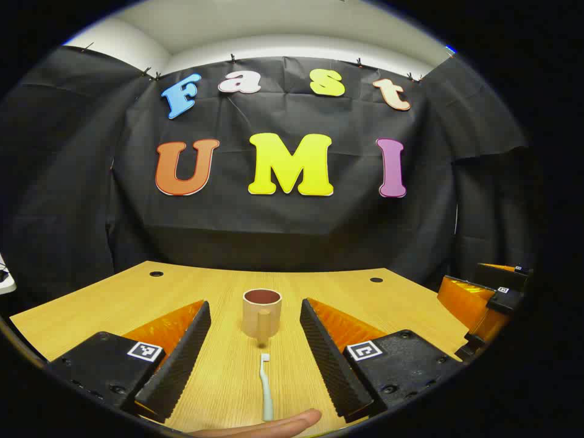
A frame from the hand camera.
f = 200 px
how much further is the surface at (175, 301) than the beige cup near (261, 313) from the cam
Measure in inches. 4.4 inches farther.
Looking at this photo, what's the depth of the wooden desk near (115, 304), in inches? Maybe 10.8 inches.
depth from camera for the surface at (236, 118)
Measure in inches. About 28.6 inches.
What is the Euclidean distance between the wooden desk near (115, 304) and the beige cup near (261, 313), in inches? Approximately 14.7 inches.
